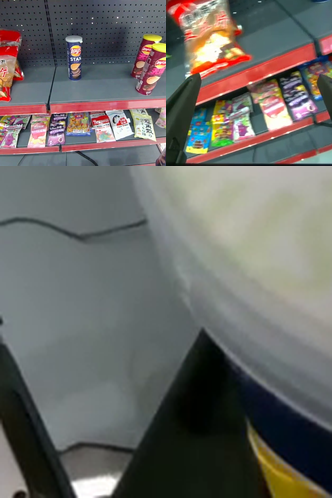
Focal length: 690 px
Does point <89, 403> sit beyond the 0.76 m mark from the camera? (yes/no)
Yes.
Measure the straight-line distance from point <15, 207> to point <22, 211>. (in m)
0.02
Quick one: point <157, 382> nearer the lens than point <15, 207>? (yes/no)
Yes.
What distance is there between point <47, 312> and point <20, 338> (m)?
0.07
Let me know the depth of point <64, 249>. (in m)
1.47
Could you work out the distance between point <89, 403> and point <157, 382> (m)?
0.12
